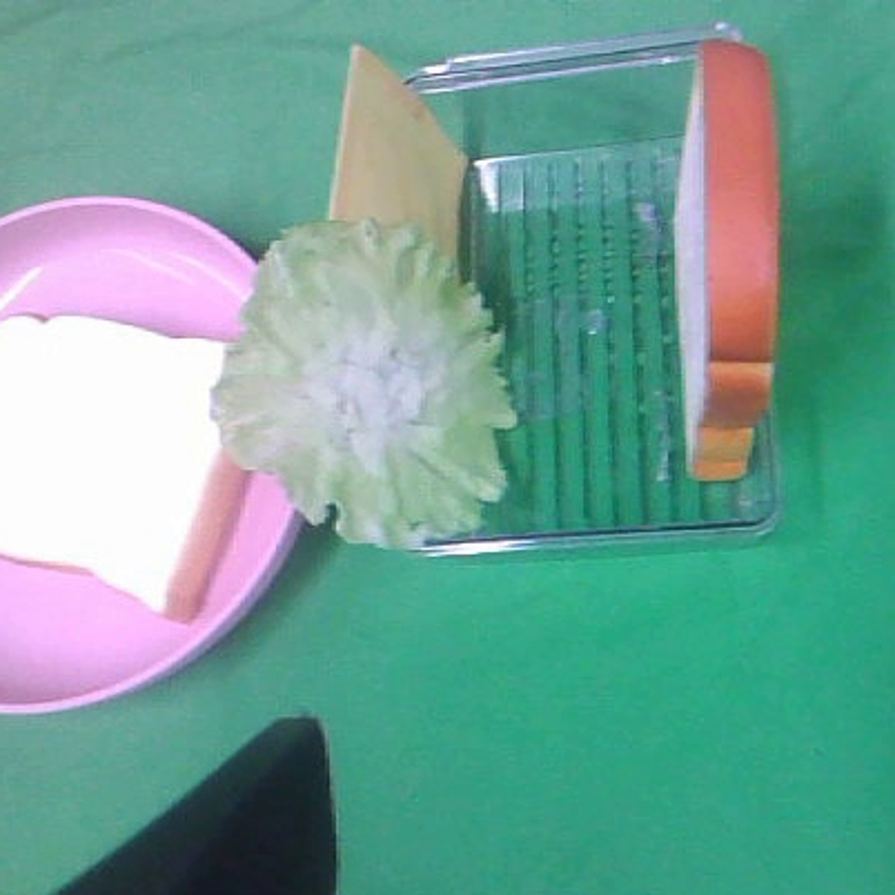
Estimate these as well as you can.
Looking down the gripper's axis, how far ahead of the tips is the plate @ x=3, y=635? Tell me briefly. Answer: I'd say 288 mm.
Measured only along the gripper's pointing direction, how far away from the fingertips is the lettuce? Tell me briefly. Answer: 265 mm forward.
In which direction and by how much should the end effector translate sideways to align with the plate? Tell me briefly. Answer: 229 mm to the left or so.
